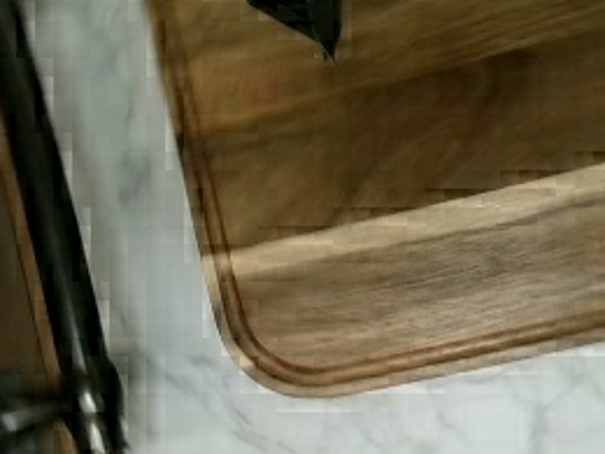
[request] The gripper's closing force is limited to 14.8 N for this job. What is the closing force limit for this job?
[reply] 14.8 N
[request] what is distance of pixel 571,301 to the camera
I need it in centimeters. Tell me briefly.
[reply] About 36.9 centimetres.
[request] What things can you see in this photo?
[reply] A wooden cutting board, a pale marbled surface, a dark bar with a metallic fitting, and a dark pointed object at the top edge.
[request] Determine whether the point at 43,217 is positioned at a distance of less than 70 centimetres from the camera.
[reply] Yes
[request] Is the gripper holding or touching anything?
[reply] The gripper can't be made out clearly, and nothing can be seen being held.
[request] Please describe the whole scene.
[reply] A wooden board with a rounded corner and a groove along its edge lies on a white and grey marbled surface. A dark bar with a shiny fitting runs down the left side, and a dark pointed shape pokes in from the top. The picture is somewhat blurry.
